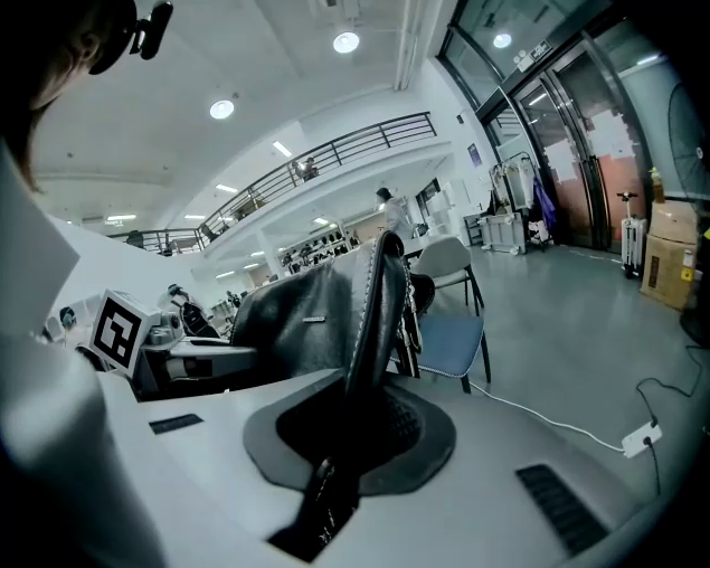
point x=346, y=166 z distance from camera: 3.5 meters
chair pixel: x=454, y=342
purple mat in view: no
